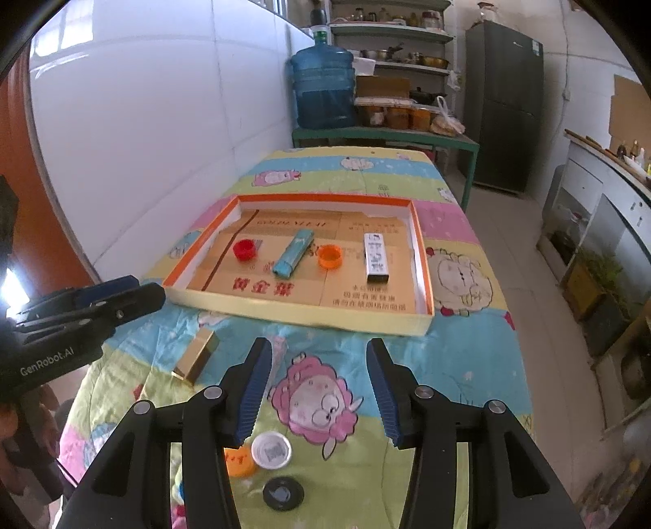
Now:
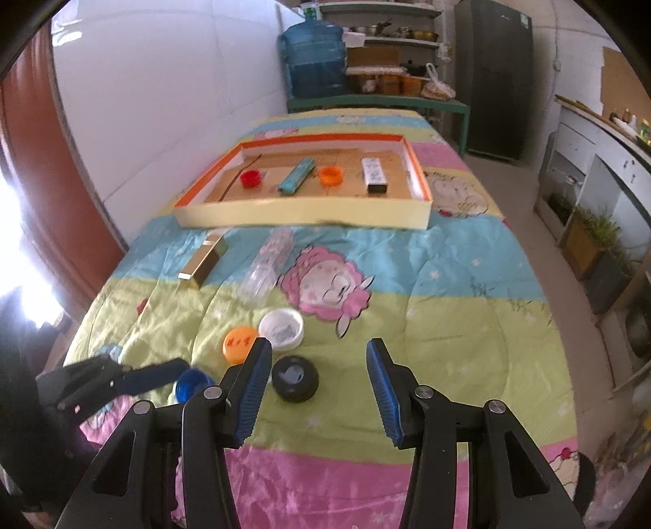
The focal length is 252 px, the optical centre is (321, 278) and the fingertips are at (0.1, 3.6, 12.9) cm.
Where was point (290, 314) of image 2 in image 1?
[279, 437]
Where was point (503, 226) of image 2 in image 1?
[505, 324]
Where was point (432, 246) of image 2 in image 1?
[427, 360]
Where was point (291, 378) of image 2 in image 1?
[280, 496]
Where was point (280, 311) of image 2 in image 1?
[271, 434]
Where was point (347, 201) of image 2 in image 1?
[344, 312]
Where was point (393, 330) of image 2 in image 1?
[375, 455]
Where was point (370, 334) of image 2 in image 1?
[353, 458]
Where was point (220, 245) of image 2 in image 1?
[212, 342]
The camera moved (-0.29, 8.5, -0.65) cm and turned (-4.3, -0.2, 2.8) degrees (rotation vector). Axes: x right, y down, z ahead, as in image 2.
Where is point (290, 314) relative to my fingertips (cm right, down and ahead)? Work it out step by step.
Same point in image 1: (279, 437)
Lens distortion: too large to triangulate
Depth ≈ 17.7 cm
Right of the camera = (x - centre x) · depth / focal length = (290 - 321) · 17.7 / 252 = -2.2 cm
Down from the camera = (y - centre y) · depth / focal length = (314 - 278) · 17.7 / 252 = 2.5 cm
Offset = (right, down, depth) - fingertips = (-2.2, 2.5, 17.7) - (0.1, 3.6, 12.9) = (-2.3, -1.1, 4.8) cm
Would closing now pinch that exact spot? no
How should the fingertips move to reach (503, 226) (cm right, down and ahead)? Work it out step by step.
Same point in image 1: (505, 324)
Lens distortion: too large to triangulate
Depth ≈ 23.4 cm
Right of the camera ≈ 21.5 cm
Down from the camera ≈ -6.1 cm
Offset = (right, down, depth) - fingertips = (21.5, -6.1, 23.4) - (0.1, 3.6, 12.9) = (21.4, -9.7, 10.5) cm
Would closing now pinch that exact spot? no
